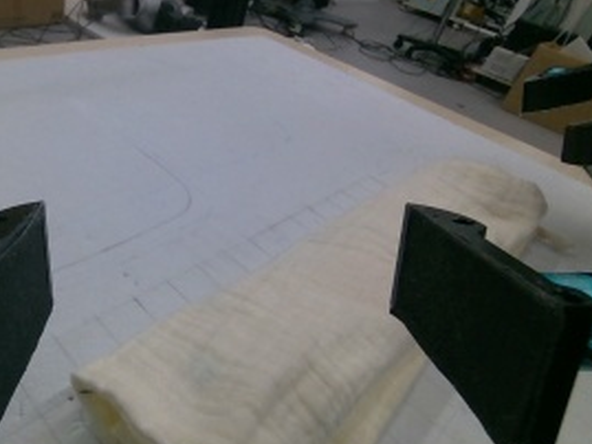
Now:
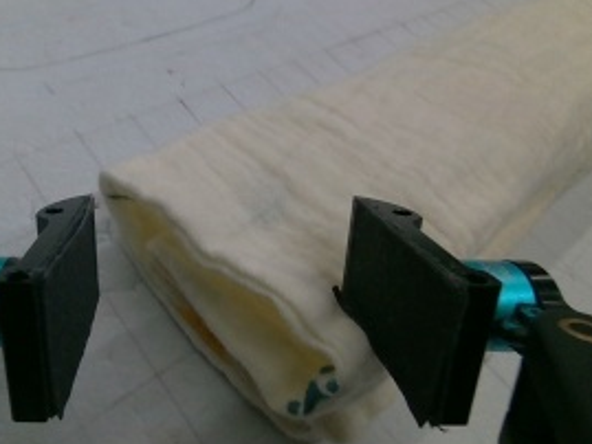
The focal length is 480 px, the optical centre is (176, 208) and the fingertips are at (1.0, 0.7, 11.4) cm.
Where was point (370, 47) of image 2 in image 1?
[285, 231]
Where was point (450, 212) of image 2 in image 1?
[333, 368]
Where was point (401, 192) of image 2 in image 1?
[298, 351]
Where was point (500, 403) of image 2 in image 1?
out of view
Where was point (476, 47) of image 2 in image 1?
[357, 231]
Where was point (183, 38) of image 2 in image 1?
[135, 244]
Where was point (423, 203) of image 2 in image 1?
[314, 360]
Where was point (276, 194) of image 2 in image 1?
[205, 362]
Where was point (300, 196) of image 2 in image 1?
[224, 360]
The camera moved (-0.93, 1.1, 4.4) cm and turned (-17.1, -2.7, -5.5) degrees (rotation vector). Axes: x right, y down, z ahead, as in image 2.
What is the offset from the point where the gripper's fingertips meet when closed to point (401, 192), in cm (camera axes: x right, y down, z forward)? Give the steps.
Same point in image 1: (298, 351)
Lens distortion: small
With the camera's turn undone = (298, 351) rotated by (17.1, 2.7, 5.5) degrees = (309, 216)
Shift in x = 309 - 401 = -92 px
Pixels from centre = 309 - 176 = 133 px
Depth = (focal length × move right - pixels from centre × move ahead) / shift = (480 × (-0.93) - 133 × 4.4) / (-92) = (-446.4 - 585.2) / (-92) = -1031.6 / (-92) = 11.2 cm
Right of the camera = (x - centre x) × depth / focal length = (401 - 176) × 11.2 / 480 = 5.2 cm
Down from the camera = (y - centre y) × depth / focal length = (192 - 208) × 11.2 / 480 = -0.4 cm
From the fingertips = (right, down, depth) - fingertips = (5.2, -0.4, 11.2) - (1.0, 0.7, 11.4) = (4.2, -1.1, -0.2) cm
Is that point where the fingertips would close? maybe
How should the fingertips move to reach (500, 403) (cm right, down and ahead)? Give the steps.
Same point in image 1: out of view, so can't triangulate
Depth ≈ 12.5 cm
Right of the camera ≈ 8.6 cm
Down from the camera ≈ 5.1 cm
From the fingertips = (right, down, depth) - fingertips = (8.6, 5.1, 12.5) - (1.0, 0.7, 11.4) = (7.6, 4.4, 1.1) cm
Is that point where the fingertips would close? no
